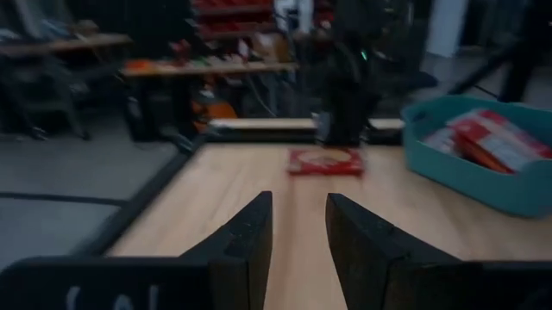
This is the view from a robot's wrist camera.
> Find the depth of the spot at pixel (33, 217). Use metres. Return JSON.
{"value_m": 1.9}
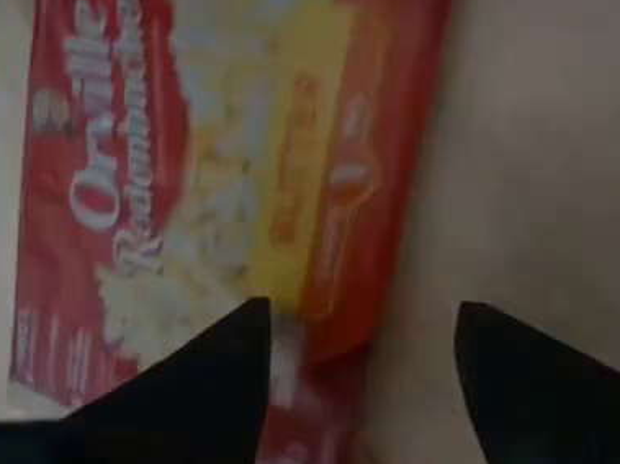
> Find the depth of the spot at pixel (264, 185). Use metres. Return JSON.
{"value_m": 0.1}
